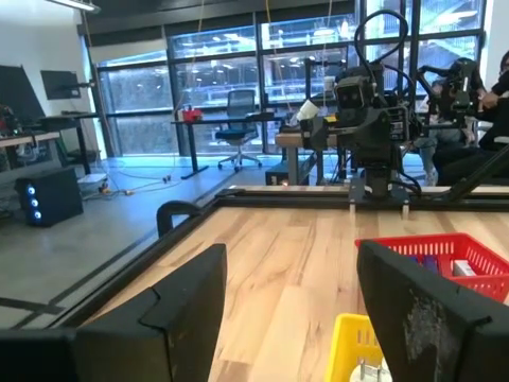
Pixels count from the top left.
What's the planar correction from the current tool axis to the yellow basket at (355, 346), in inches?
right 2.7 inches, down 6.7 inches
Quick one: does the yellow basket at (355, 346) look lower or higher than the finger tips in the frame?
lower
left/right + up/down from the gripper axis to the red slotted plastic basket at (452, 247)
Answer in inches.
right 9.4 inches, down 6.6 inches
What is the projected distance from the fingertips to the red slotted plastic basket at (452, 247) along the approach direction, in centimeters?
roughly 30.9 centimeters
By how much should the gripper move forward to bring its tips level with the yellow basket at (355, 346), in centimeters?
roughly 13.8 centimeters
